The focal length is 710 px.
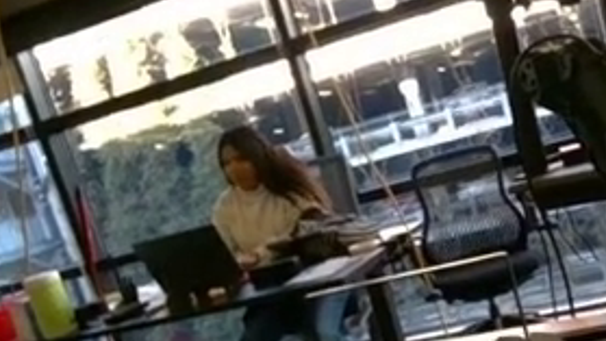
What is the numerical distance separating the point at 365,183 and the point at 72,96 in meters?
1.577

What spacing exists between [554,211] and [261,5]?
98.55 inches

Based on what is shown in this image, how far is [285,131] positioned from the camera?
352.1 cm

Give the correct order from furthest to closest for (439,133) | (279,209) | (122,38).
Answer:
(122,38) → (439,133) → (279,209)

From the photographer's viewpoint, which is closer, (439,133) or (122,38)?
(439,133)

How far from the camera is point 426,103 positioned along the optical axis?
10.633 ft

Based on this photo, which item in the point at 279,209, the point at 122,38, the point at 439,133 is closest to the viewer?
the point at 279,209

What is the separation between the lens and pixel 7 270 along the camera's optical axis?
4111 mm

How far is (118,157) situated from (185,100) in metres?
0.488

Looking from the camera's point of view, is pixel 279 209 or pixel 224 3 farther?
pixel 224 3

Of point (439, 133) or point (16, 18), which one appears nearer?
point (439, 133)

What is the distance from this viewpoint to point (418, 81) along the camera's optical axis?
3.244 meters

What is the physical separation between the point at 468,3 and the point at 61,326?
205.8 cm

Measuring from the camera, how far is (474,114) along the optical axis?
315.7 centimetres

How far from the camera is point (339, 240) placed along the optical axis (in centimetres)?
236.1

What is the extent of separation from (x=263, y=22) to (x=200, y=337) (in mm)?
1595

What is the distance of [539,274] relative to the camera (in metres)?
2.784

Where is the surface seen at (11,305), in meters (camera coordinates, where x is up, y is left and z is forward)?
(-0.457, 0.940, 2.562)

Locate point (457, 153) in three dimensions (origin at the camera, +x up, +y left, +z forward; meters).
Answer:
(0.082, -0.700, 3.154)

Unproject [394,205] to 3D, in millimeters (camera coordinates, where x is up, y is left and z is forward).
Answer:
(-165, -438, 3341)

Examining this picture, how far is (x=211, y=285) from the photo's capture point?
2389mm

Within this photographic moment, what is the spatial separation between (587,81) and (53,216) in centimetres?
361.1

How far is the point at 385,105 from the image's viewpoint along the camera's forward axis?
331.8 centimetres
